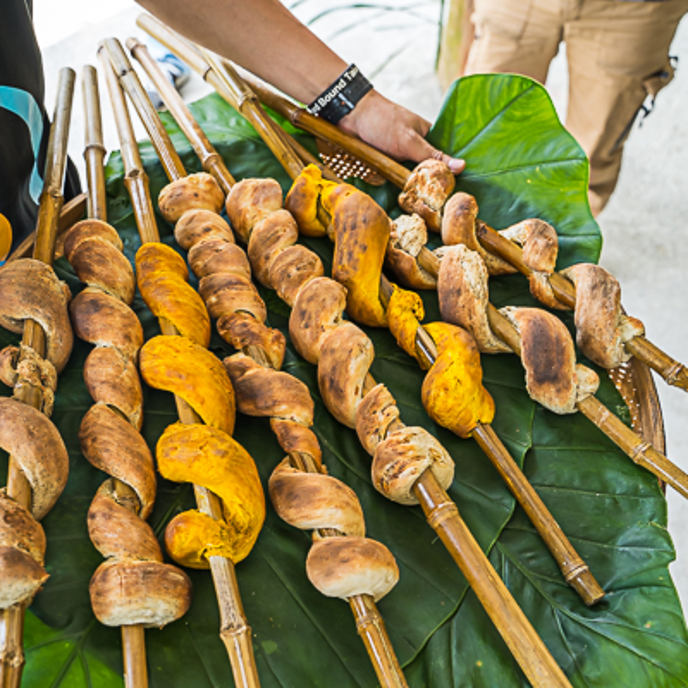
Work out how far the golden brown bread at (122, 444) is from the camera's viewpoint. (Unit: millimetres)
About 574 mm.
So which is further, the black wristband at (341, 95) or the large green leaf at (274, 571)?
The black wristband is further away.
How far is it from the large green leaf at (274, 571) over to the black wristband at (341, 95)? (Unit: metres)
My estimate is 0.548 m.
